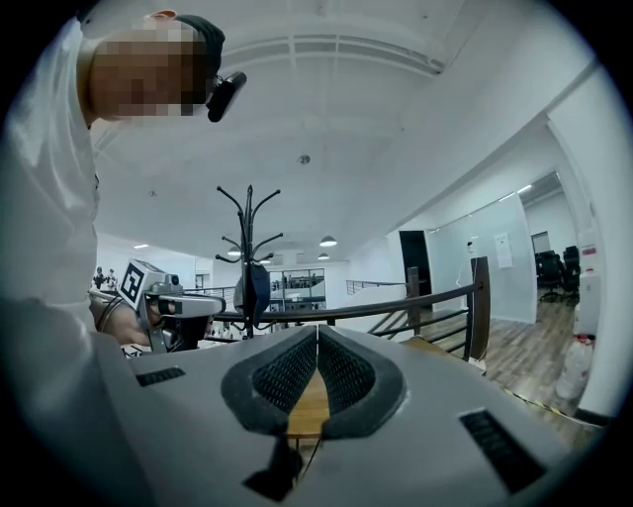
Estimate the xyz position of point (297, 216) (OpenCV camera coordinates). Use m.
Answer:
(-0.650, -1.202, 4.859)

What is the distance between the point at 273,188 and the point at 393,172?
2720mm

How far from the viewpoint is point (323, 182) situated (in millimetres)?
3454

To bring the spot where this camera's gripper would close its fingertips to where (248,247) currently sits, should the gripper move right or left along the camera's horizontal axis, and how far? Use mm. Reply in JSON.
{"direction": "left", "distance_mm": 309}

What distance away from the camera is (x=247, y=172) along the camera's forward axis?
9.252 ft

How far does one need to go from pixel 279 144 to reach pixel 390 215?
8.433ft

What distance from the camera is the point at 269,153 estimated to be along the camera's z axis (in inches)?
97.36

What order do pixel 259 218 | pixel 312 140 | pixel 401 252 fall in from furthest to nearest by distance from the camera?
pixel 259 218, pixel 401 252, pixel 312 140

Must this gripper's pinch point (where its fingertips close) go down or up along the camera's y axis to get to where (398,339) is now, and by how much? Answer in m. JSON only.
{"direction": "down", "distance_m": 1.502}

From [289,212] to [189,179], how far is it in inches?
112.92

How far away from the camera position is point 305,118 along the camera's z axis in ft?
6.167

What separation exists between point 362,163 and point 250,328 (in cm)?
353.2

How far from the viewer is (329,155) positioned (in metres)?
2.684

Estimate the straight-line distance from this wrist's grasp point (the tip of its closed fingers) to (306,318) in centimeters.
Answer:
99.3

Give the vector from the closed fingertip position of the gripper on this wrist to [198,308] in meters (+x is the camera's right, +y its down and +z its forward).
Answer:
(-0.183, 0.036, 0.089)

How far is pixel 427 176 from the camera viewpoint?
1.712 meters

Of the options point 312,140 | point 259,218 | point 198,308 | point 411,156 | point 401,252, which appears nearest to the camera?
point 198,308

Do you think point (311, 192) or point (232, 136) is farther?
point (311, 192)

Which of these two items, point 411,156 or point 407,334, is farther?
point 407,334

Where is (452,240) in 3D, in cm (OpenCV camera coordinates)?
(350.7, -32.3, 308.6)

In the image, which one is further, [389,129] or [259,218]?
[259,218]

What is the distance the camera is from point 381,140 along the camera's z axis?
2.310m

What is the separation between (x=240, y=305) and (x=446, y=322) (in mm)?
4007

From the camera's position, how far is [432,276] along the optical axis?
352.4 centimetres

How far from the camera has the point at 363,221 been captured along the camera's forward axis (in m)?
4.390

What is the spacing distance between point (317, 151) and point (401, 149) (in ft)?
5.031

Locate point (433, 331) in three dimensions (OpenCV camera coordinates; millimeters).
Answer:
(2334, 1571, 2339)
